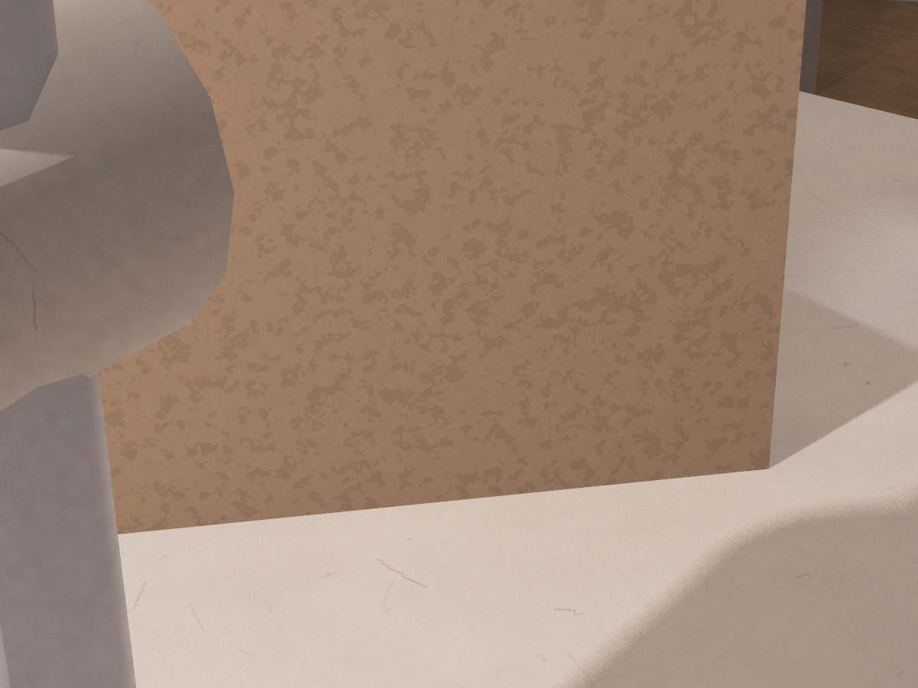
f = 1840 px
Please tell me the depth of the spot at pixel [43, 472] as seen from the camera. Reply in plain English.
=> Estimated at 10.8 in.
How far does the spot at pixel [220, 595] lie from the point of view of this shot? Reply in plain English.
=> 20.3 in from the camera.
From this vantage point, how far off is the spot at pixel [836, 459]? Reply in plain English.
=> Estimated at 22.6 in.
